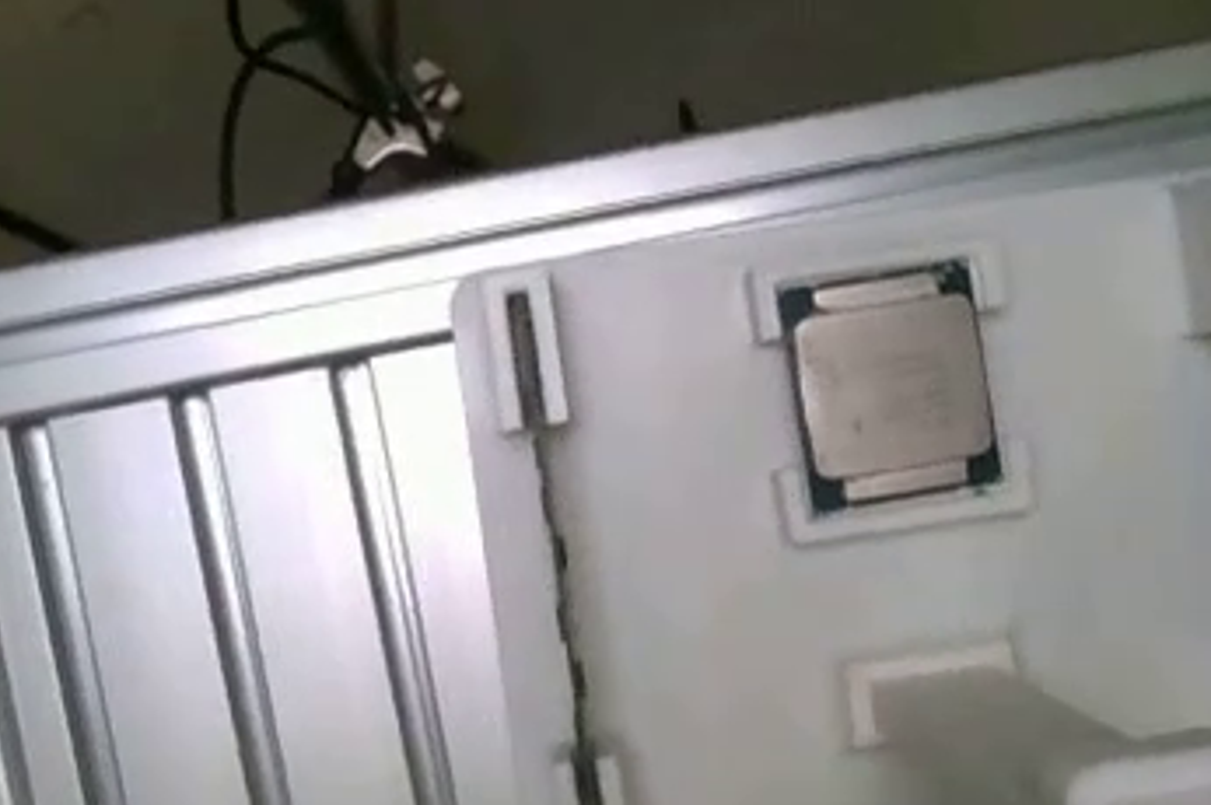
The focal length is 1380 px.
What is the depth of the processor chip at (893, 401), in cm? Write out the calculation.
Real size ≈ 5.1 cm
Endpoints: (872, 277), (909, 495)
Size in pixels = sqrt((909 - 872)^2 + (495 - 277)^2) = 221 px
Distance = focal length * real size / size in pixels = 1380 * 5.1 / 221 = 31.8 cm
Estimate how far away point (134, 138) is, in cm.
116.6
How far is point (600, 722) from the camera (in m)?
0.33
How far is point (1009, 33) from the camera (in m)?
1.17
